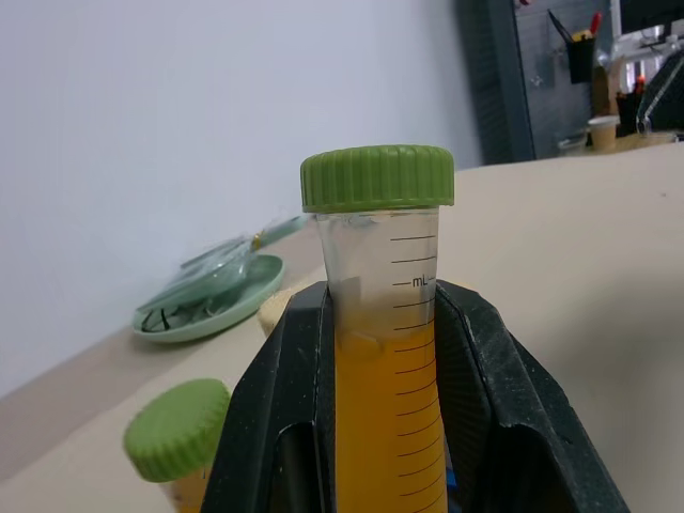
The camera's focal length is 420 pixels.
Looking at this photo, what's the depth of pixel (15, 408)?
approx. 44.6 cm
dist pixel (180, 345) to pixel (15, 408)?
approx. 18.3 cm
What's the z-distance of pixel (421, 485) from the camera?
approx. 9.5 cm
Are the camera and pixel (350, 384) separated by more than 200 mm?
no
